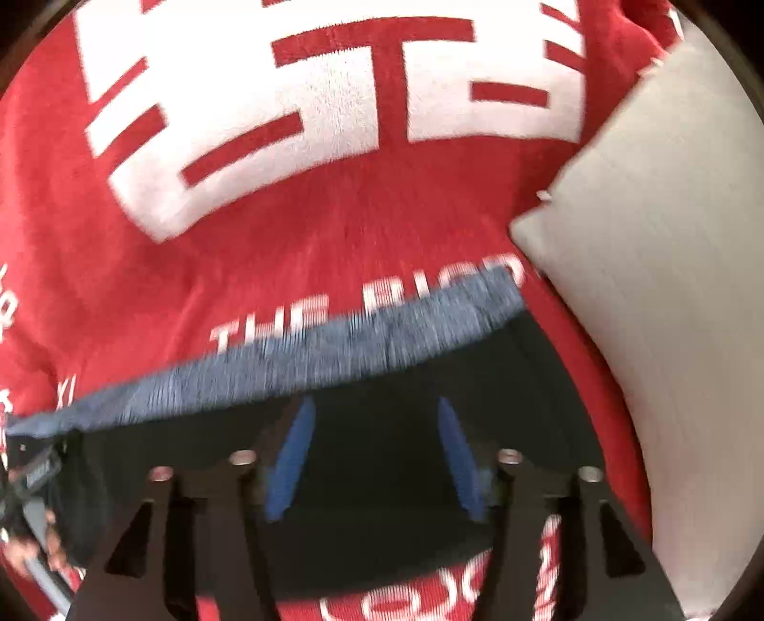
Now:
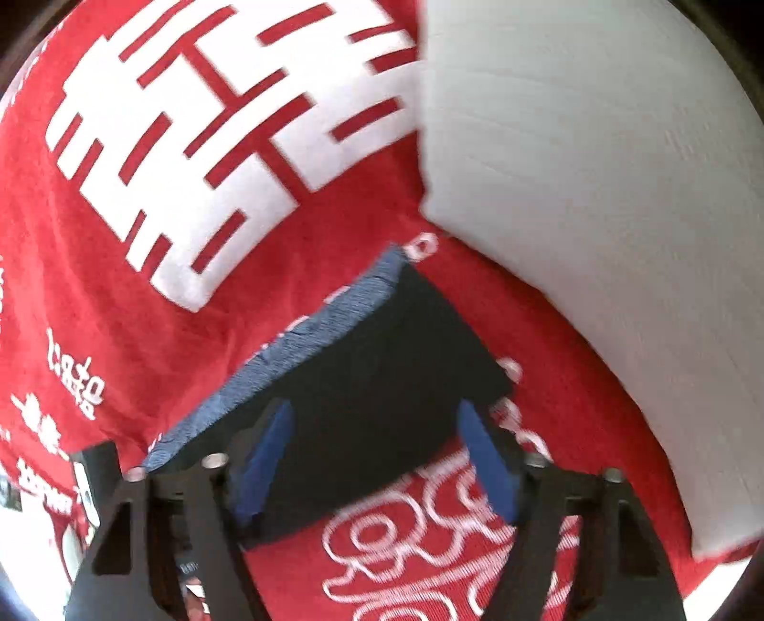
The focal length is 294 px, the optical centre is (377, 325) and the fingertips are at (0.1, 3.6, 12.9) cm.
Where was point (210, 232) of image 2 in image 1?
[236, 128]
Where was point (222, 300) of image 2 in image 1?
[203, 235]
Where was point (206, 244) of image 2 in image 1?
[221, 145]
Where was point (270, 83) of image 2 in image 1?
out of view
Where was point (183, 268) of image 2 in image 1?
[167, 171]
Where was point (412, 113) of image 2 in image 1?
[553, 121]
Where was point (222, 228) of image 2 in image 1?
[257, 130]
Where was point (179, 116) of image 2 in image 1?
out of view
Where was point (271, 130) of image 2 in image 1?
[410, 34]
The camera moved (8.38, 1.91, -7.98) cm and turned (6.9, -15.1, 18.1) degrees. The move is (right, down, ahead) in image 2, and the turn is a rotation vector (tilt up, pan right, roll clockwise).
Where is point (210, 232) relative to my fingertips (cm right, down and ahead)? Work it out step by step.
Match in image 1: (236, 128)
Lens distortion: significant, but it mostly cancels in the depth
With the camera's turn undone = (236, 128) rotated by (-6.9, 15.1, -18.1) degrees = (287, 225)
Shift in x = 287 − 210 = 77 px
Pixels from centre = 287 − 377 = -90 px
Depth = (focal length × move right − pixels from centre × move ahead) / shift = (294 × 8.38 − (-90) × (-7.98)) / 77 = (2463.72 − 718.2) / 77 = 1745.52 / 77 = 22.7 cm
Right of the camera ≈ -15.2 cm
Down from the camera ≈ -8.5 cm
From the fingertips = (right, down, depth) − fingertips = (-15.2, -8.5, 22.7) − (0.1, 3.6, 12.9) = (-15.3, -12.1, 9.8) cm
If I closed now, would that point be between the fingertips? no
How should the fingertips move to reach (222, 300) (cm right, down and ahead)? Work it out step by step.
Match in image 1: (203, 235)
Lens distortion: significant, but it mostly cancels in the depth
With the camera's turn undone = (203, 235) rotated by (-6.9, 15.1, -18.1) degrees = (285, 319)
Shift in x = 285 − 222 = 63 px
Pixels from centre = 285 − 377 = -92 px
Depth = (focal length × move right − pixels from centre × move ahead) / shift = (294 × 8.38 − (-92) × (-7.98)) / 63 = (2463.72 − 734.16) / 63 = 1729.56 / 63 = 27.5 cm
Right of the camera ≈ -16.1 cm
Down from the camera ≈ -2.6 cm
From the fingertips = (right, down, depth) − fingertips = (-16.1, -2.6, 27.5) − (0.1, 3.6, 12.9) = (-16.2, -6.2, 14.6) cm
If I closed now, would that point be between the fingertips? no
